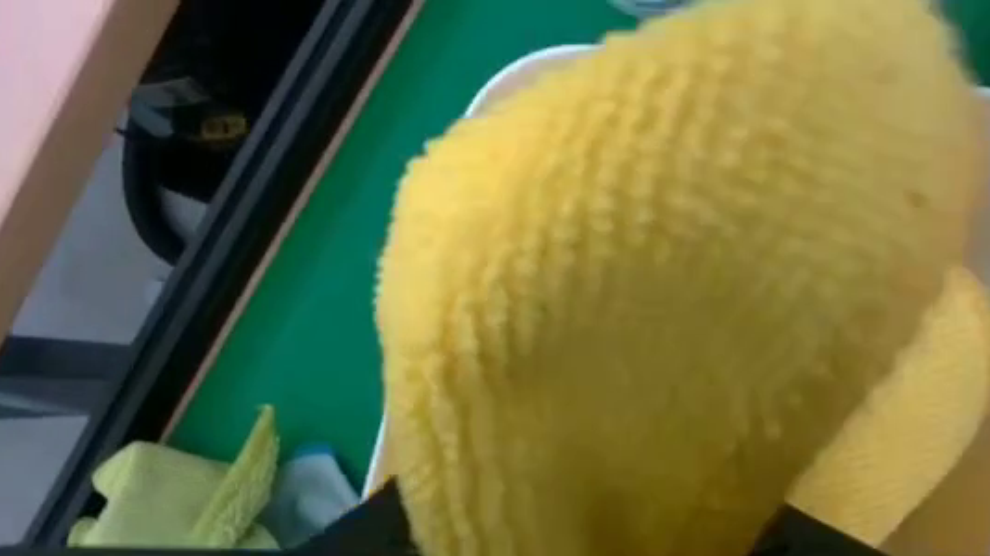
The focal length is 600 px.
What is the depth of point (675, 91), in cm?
6.5
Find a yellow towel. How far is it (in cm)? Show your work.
Location: (673, 315)
Opposite edges: (380, 333), (916, 333)
Size in the image = 916 - 380 = 536 px
Actual size ≈ 6.7 cm
Distance from the camera = focal length × actual size / size in the image = 600 × 6.7 / 536 = 7.5 cm
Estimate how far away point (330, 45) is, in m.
0.235
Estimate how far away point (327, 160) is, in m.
0.245
